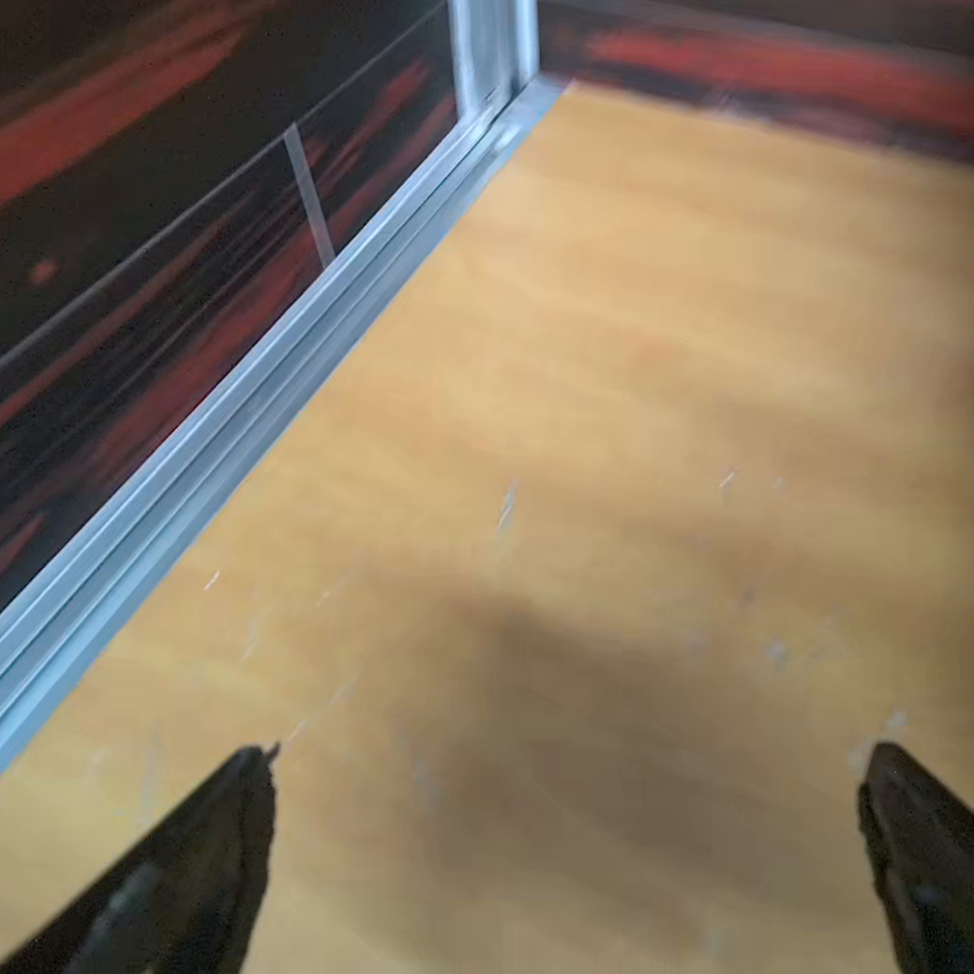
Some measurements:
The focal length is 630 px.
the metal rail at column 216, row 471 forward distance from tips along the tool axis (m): 0.174
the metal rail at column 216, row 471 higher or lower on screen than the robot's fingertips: higher
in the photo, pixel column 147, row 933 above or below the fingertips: below
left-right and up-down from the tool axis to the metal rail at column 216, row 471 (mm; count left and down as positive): 142, 59
